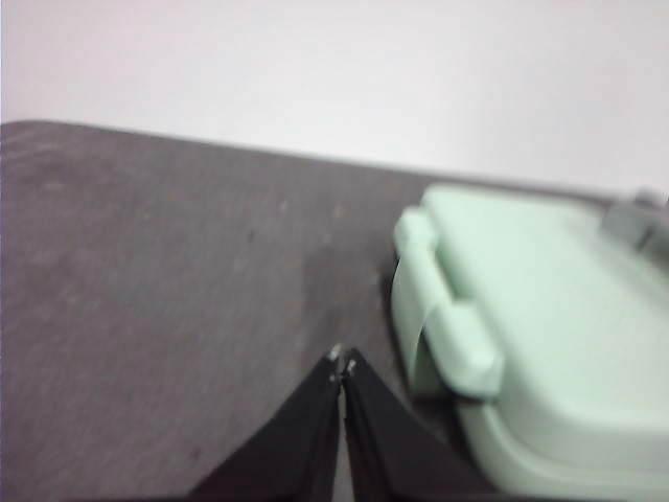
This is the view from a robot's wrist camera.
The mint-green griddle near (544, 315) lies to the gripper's right.
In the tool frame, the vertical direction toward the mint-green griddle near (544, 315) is down.
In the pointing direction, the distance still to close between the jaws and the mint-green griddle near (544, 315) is 0.120 m.
